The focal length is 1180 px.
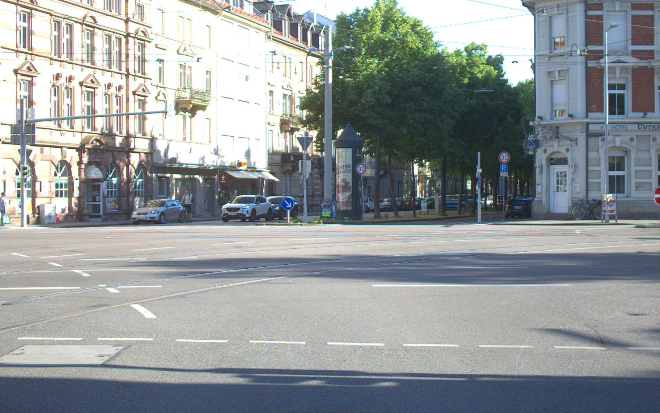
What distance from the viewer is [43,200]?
62.9 m

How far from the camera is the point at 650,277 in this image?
739 inches

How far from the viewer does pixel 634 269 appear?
804 inches

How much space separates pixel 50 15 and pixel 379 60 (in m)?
18.1

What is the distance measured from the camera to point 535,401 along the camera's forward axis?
8.37 metres

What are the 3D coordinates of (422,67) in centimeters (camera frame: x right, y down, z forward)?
(557, -783, 6893)

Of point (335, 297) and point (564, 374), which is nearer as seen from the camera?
point (564, 374)

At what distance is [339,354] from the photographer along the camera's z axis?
1032cm

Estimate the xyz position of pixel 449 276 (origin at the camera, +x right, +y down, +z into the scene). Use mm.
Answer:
(1921, 1172, 18651)

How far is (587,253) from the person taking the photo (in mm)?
24317

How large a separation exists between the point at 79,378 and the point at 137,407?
1134 mm

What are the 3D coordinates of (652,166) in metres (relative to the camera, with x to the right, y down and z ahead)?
(15.84, -1.75, 57.48)

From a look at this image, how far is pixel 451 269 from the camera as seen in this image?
1997 centimetres

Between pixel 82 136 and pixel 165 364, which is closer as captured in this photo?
pixel 165 364

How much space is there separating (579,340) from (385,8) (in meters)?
58.4

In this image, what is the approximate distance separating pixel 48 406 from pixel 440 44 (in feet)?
207

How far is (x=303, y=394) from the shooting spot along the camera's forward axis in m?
8.36

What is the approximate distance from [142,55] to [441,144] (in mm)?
20937

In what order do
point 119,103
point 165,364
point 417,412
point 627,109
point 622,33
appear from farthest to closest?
1. point 119,103
2. point 627,109
3. point 622,33
4. point 165,364
5. point 417,412

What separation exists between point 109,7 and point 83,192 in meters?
11.4

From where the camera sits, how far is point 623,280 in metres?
18.2

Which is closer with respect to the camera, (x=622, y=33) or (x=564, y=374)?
(x=564, y=374)

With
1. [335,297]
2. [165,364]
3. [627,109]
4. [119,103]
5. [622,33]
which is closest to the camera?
[165,364]
